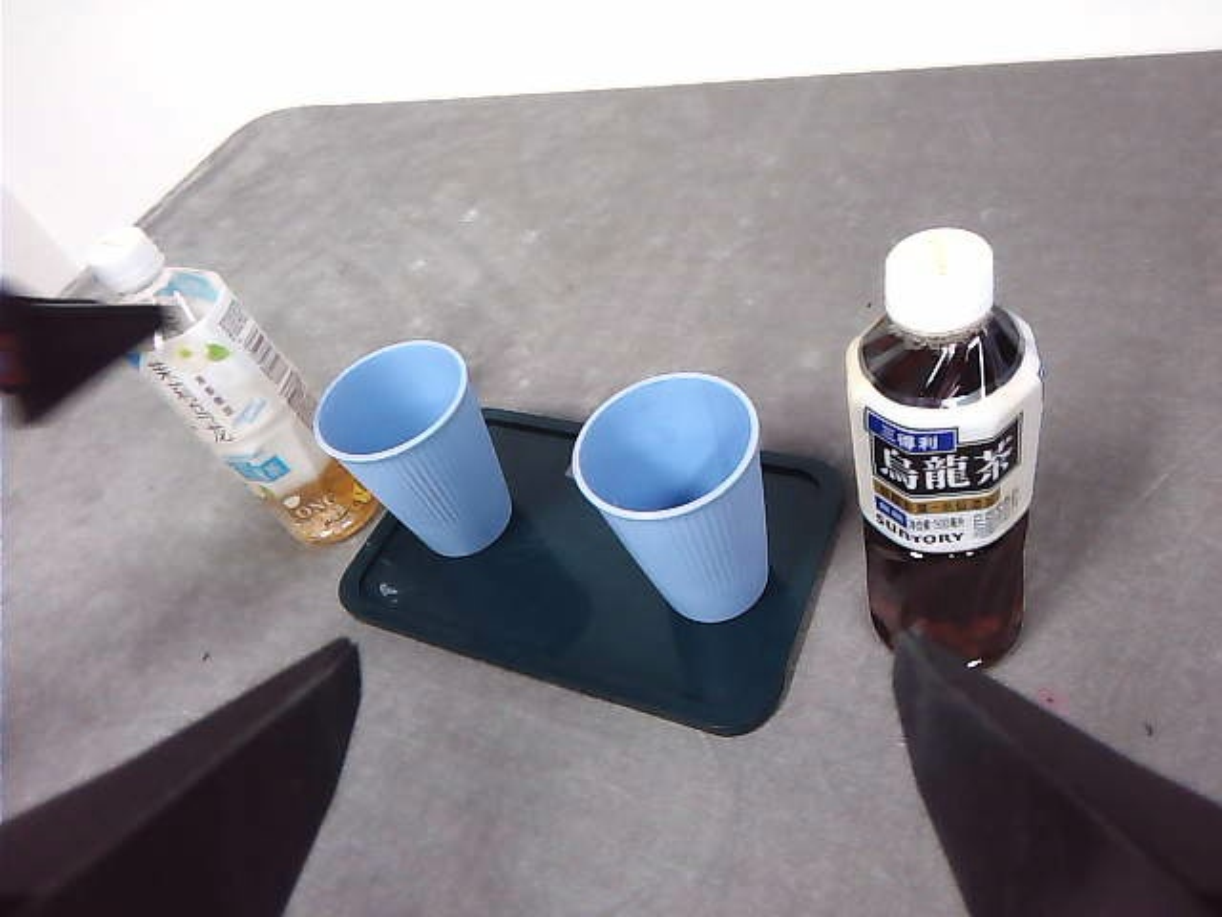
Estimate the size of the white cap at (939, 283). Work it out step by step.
Real size ≈ 3.2 cm
Opposite edges: (939, 228), (939, 333)
Apparent size = 333 − 228 = 105 px
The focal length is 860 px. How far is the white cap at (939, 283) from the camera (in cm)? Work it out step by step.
Distance = focal length × real size / apparent size = 860 × 3.2 / 105 = 26.2 cm
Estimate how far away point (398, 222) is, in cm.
76.7
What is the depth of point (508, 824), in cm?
39.3
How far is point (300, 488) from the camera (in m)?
0.50
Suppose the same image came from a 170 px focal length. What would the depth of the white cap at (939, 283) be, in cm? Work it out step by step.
Distance = focal length × real size / apparent size = 170 × 3.2 / 105 = 5.2 cm
